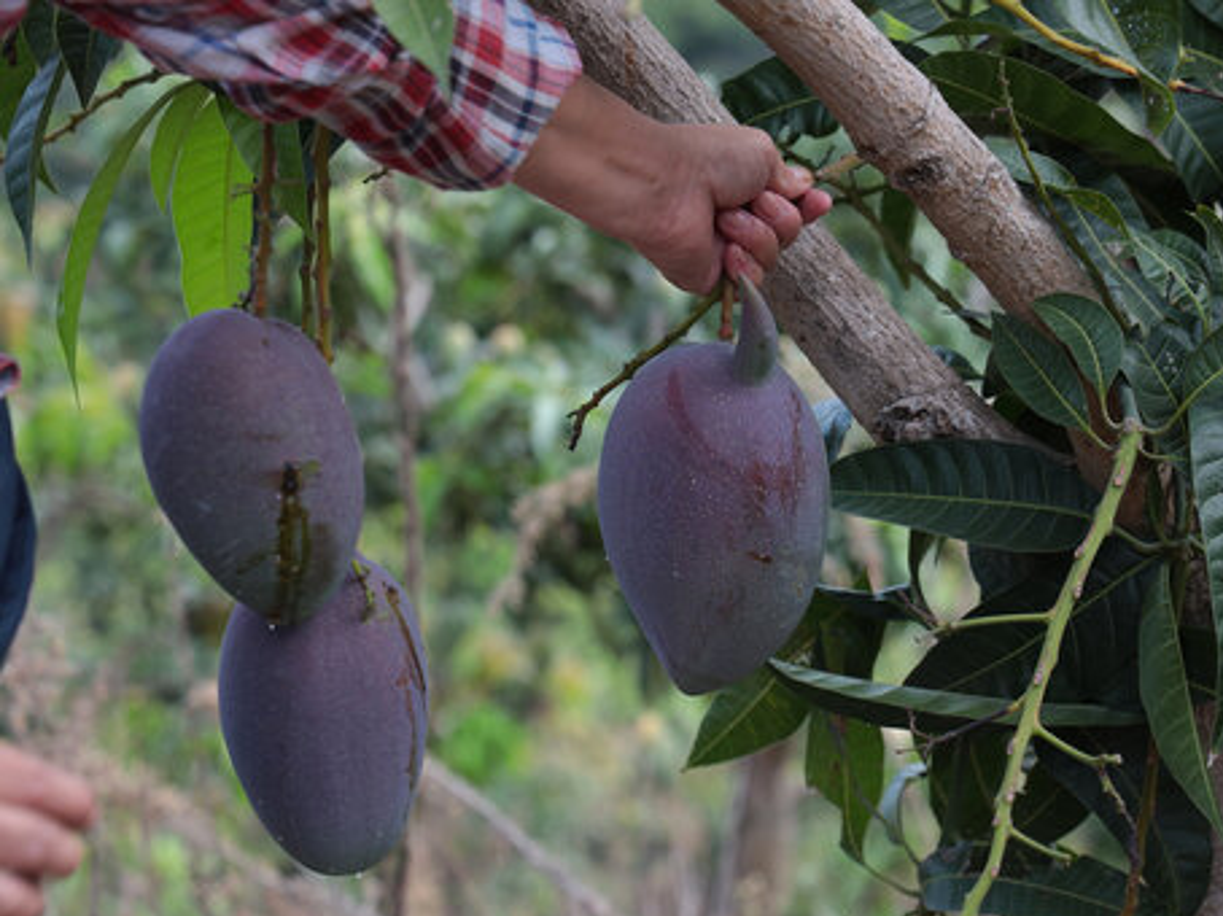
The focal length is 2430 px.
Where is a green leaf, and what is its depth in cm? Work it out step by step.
Location: (930, 701)
Edges: (774, 669), (1138, 723)
Apparent size = √((1138 - 774)² + (723 - 669)²) = 368 px
Physical size ≈ 18.0 cm
Depth = focal length · physical size / apparent size = 2430 · 18.0 / 368 = 118.9 cm
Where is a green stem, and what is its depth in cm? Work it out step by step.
Location: (989, 620)
Edges: (936, 629), (1049, 612)
Apparent size = √((1049 - 936)² + (629 - 612)²) = 114 px
Physical size ≈ 5.5 cm
Depth = focal length · physical size / apparent size = 2430 · 5.5 / 114 = 117.2 cm
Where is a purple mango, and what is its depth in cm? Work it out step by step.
Location: (717, 502)
Edges: (707, 691), (744, 281)
Apparent size = √((744 - 707)² + (691 - 281)²) = 412 px
Physical size ≈ 18.3 cm
Depth = focal length · physical size / apparent size = 2430 · 18.3 / 412 = 107.9 cm
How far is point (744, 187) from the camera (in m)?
1.142
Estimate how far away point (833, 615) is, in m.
1.337
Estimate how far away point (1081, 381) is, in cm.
119.9
